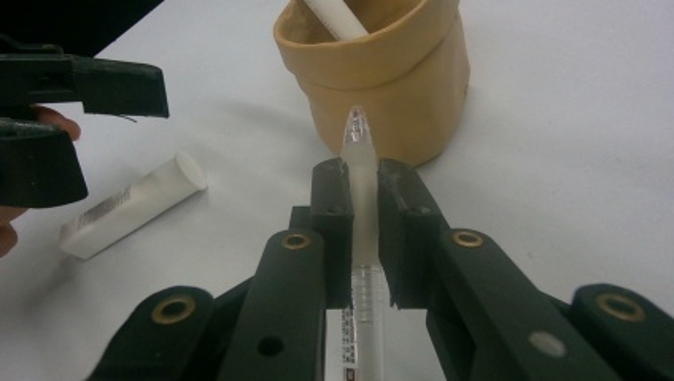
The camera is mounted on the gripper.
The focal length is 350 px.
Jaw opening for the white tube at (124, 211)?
0.022m

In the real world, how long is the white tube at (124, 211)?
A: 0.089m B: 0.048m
A

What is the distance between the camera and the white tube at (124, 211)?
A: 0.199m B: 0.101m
A

